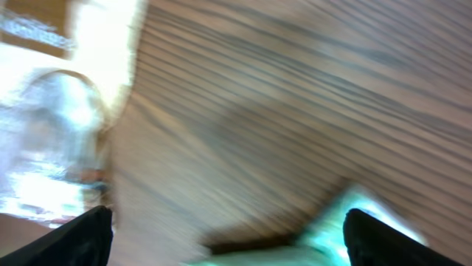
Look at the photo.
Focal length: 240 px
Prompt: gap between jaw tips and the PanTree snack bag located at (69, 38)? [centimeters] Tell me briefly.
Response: The PanTree snack bag located at (69, 38) is located 19.0 cm from the end effector's fingertips.

